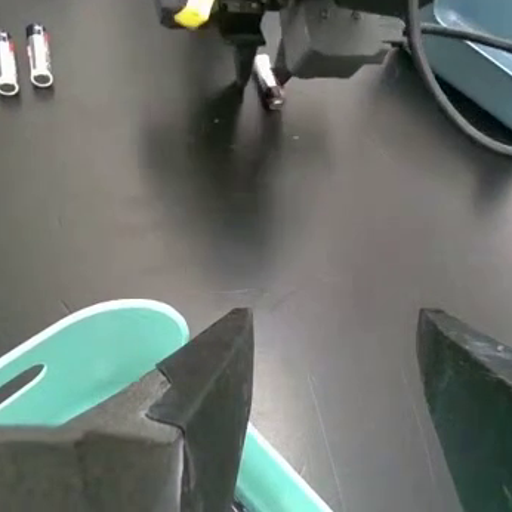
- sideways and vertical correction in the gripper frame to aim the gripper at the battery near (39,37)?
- Go 0.190 m left and 0.078 m up.
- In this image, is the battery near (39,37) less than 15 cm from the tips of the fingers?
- No
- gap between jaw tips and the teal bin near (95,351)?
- 0.135 m, roughly.
